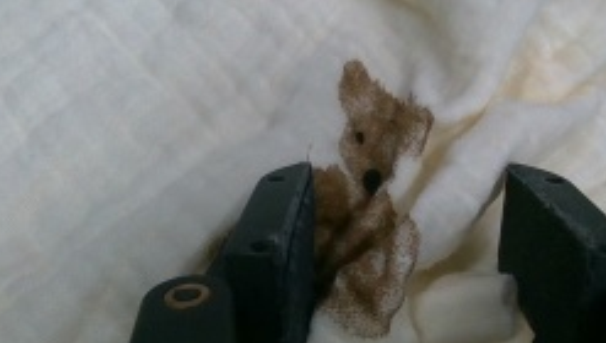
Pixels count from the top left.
which one closer to camera, the spot at pixel x=386, y=69 or the spot at pixel x=84, y=67? Tell me briefly.

Closer: the spot at pixel x=386, y=69

Let me know the depth of the spot at pixel x=82, y=197. Tell me briefly.

Somewhere near 121 millimetres.

Checking: how far is the spot at pixel x=479, y=187 from the spot at pixel x=523, y=18? Tell me briefly.

Around 37 millimetres, point to point.

the camera and the spot at pixel x=413, y=50 less than 250 millimetres apart?

Yes.

